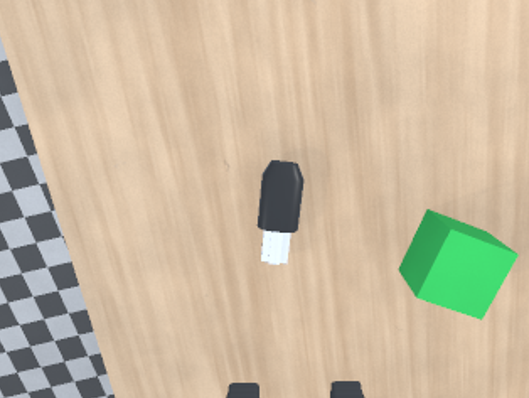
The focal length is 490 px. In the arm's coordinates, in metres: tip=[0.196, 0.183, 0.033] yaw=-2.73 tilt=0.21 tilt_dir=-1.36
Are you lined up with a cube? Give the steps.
Cube: pixel (455, 265)
Going straight down, the gripper lands at: (285, 262)
Error right in the image ≈ 0.069 m
Error up in the image ≈ 0.005 m
Image right, in the arm's axes = (cos(yaw), sin(yaw)) = (cos(-2.73), sin(-2.73)) = (-0.916, -0.400)
Image up, in the arm's axes = (-sin(yaw), cos(yaw)) = (0.400, -0.916)
Move = error right · image right + error up · image up = 0.069 · (-0.916, -0.400) + 0.005 · (0.400, -0.916) = (-0.061, -0.032) m
New position = tip + move = (0.196, 0.183) + (-0.061, -0.032) = (0.135, 0.151) m
Length of the move = √((-0.061)² + (-0.032)²) = 0.069 m
Lined up (within 0.02 m)? 0.069 ≥ 0.02, so no
